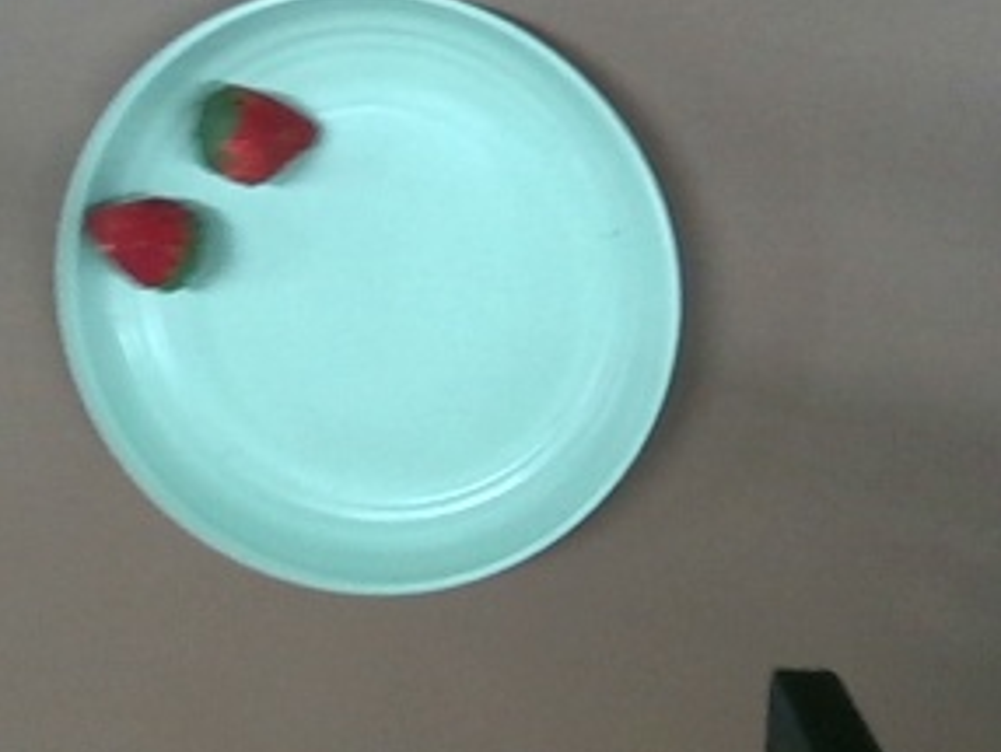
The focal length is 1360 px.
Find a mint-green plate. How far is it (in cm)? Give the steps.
Location: (411, 372)
Endpoints: (57, 288), (677, 288)
Apparent size = 677 − 57 = 620 px
Actual size ≈ 19.8 cm
Distance from the camera = focal length × actual size / apparent size = 1360 × 19.8 / 620 = 43.4 cm
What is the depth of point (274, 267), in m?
0.45
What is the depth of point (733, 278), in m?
0.44
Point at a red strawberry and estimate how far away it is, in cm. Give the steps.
Location: (253, 131)
Endpoints: (200, 111), (294, 158)
Apparent size = √((294 − 200)² + (158 − 111)²) = 105 px
Actual size ≈ 3.2 cm
Distance from the camera = focal length × actual size / apparent size = 1360 × 3.2 / 105 = 41.4 cm
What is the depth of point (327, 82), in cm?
43.6
